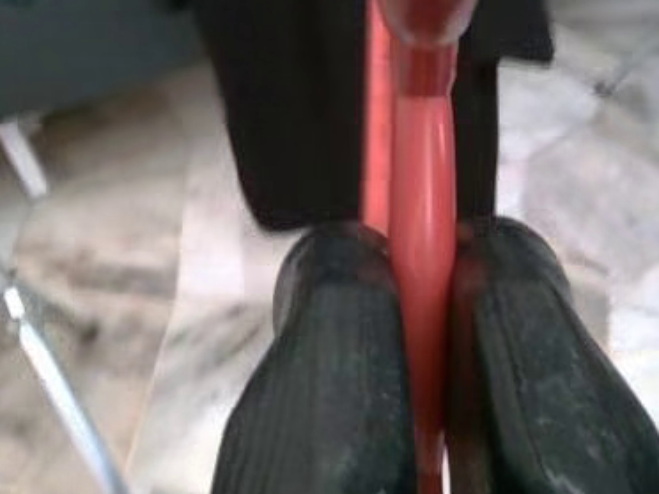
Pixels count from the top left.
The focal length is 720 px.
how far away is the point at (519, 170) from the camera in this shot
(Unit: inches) I'd estimate 48.1 inches.
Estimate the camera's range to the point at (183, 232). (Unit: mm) Approximately 1218 millimetres.
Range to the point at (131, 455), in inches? I'd say 37.1 inches.
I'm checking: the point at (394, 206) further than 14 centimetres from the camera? no
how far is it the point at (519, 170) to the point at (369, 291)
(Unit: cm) roughly 120.0 centimetres
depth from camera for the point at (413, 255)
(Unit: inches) Looks like 3.3 inches.
